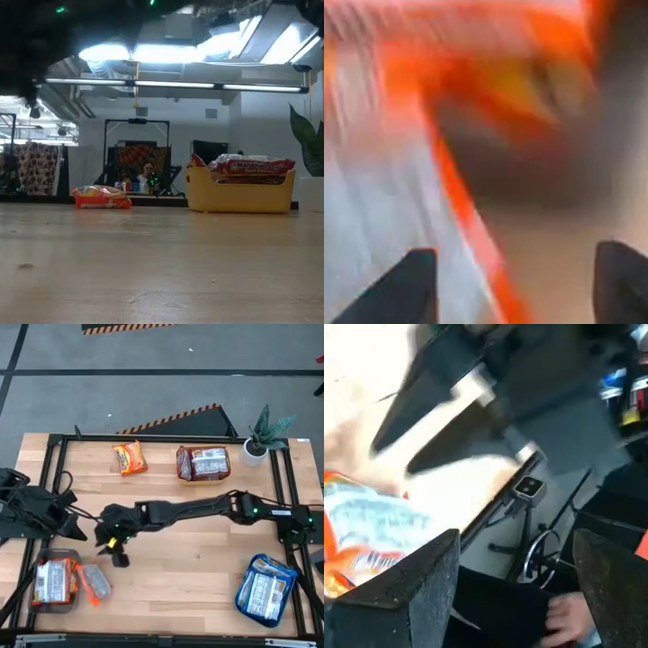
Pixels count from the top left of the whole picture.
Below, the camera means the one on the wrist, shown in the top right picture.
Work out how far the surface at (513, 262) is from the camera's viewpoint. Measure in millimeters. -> I'd estimate 241 mm.
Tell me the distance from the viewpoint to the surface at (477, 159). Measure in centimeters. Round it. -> Estimated at 27 cm.
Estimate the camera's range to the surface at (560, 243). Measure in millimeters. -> The camera is 244 mm from the surface at (560, 243).
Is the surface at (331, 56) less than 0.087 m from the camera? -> no
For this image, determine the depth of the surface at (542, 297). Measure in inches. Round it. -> Its depth is about 9 in.
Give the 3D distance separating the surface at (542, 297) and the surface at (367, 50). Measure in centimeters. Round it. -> Around 10 cm, point to point.
